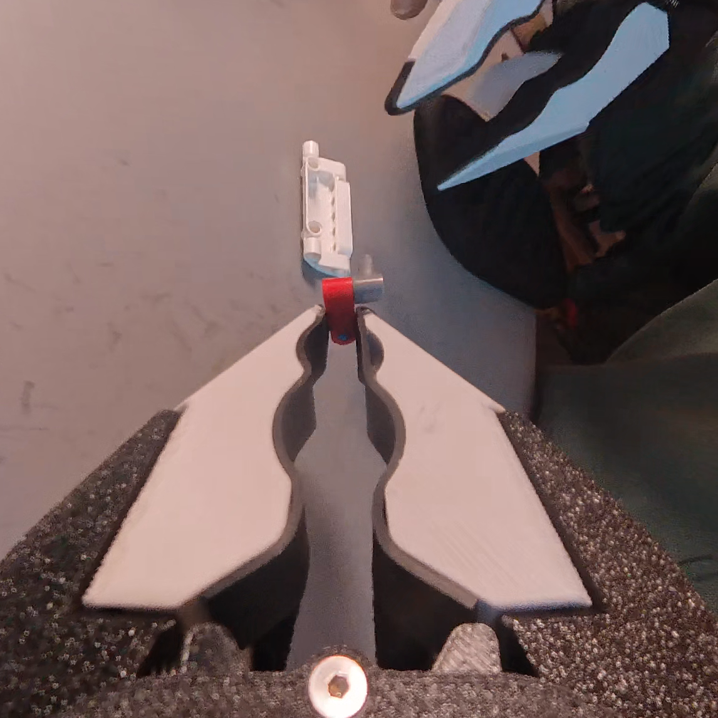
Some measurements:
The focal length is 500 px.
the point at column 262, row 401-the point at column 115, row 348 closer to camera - the point at column 262, row 401
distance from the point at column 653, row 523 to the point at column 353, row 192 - 8.6 inches
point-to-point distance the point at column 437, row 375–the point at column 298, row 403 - 1.2 inches
